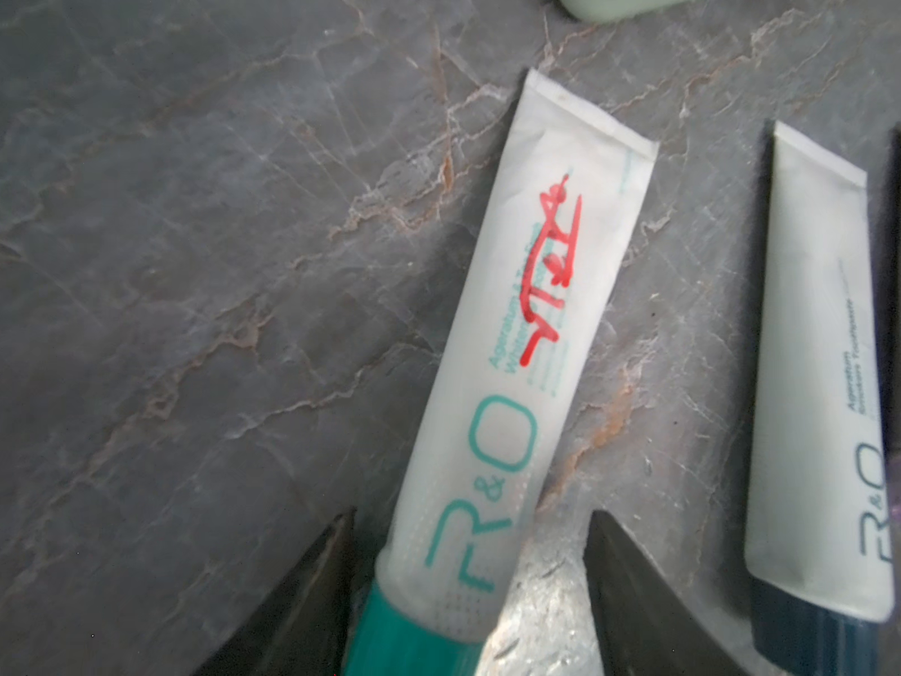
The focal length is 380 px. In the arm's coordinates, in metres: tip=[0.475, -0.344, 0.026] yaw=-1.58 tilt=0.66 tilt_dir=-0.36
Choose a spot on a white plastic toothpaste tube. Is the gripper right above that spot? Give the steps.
White plastic toothpaste tube: at (576, 163)
Going straight down, the gripper lands at: (464, 543)
Error right in the picture: about 0.031 m
Error up in the picture: about 0.097 m
Picture right, in the arm's axes = (cos(yaw), sin(yaw)) = (cos(-1.58), sin(-1.58)) = (-0.009, -1.000)
Picture up, in the arm's axes = (-sin(yaw), cos(yaw)) = (1.000, -0.009)
Move = error right * picture right + error up * picture up = 0.031 * (-0.009, -1.000) + 0.097 * (1.000, -0.009) = (0.097, -0.032) m
Goal = tip + move = (0.475, -0.344) + (0.097, -0.032) = (0.572, -0.376) m
Length of the move = sqrt(0.097^2 + (-0.032)^2) = 0.102 m
Lined up (within 0.02 m)? 0.102 >= 0.02, so no
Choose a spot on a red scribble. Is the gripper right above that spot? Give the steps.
Red scribble: at (561, 266)
Going straight down, the gripper lands at: (464, 543)
Error right in the picture: about 0.022 m
Error up in the picture: about 0.066 m
Picture right, in the arm's axes = (cos(yaw), sin(yaw)) = (cos(-1.58), sin(-1.58)) = (-0.009, -1.000)
Picture up, in the arm's axes = (-sin(yaw), cos(yaw)) = (1.000, -0.009)
Move = error right * picture right + error up * picture up = 0.022 * (-0.009, -1.000) + 0.066 * (1.000, -0.009) = (0.066, -0.023) m
Goal = tip + move = (0.475, -0.344) + (0.066, -0.023) = (0.541, -0.367) m
Length of the move = sqrt(0.066^2 + (-0.023)^2) = 0.070 m
Lined up (within 0.02 m)? 0.070 >= 0.02, so no
